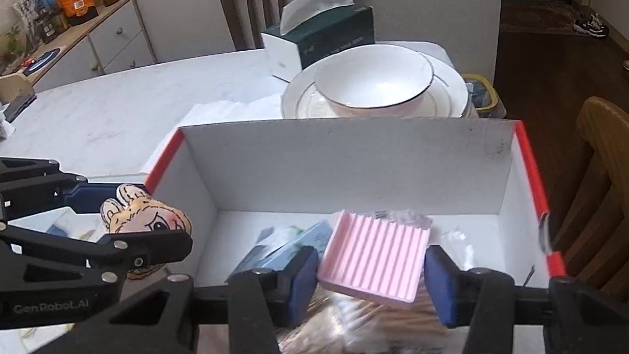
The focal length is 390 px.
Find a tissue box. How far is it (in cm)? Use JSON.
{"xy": [339, 29], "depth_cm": 51.2}
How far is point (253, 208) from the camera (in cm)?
36.1
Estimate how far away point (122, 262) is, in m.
0.143
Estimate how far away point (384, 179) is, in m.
0.320
